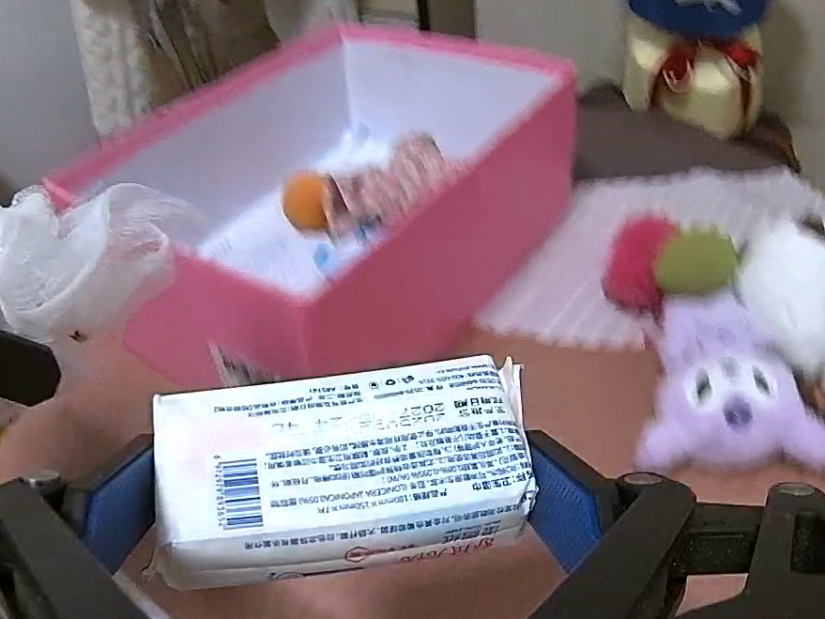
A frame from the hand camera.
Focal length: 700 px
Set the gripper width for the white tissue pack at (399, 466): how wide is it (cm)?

3.7 centimetres.

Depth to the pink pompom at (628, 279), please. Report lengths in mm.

383 millimetres.

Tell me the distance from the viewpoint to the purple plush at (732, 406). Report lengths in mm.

292 millimetres.

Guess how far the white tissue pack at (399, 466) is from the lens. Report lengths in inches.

4.9 inches.

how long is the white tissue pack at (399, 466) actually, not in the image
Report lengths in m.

0.069 metres.

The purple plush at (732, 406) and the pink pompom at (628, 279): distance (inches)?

4.4 inches.

